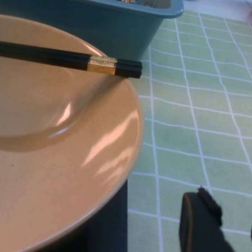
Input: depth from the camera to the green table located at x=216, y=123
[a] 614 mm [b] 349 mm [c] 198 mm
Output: [b] 349 mm
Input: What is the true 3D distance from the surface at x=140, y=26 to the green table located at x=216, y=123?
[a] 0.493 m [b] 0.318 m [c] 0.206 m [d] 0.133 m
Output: [d] 0.133 m
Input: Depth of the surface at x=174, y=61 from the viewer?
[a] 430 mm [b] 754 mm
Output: [a] 430 mm
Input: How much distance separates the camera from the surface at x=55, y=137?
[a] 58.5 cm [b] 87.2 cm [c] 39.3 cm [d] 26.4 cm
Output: [d] 26.4 cm
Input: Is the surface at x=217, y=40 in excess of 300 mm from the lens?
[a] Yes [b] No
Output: [a] Yes
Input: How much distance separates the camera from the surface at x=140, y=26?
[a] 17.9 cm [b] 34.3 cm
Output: [b] 34.3 cm
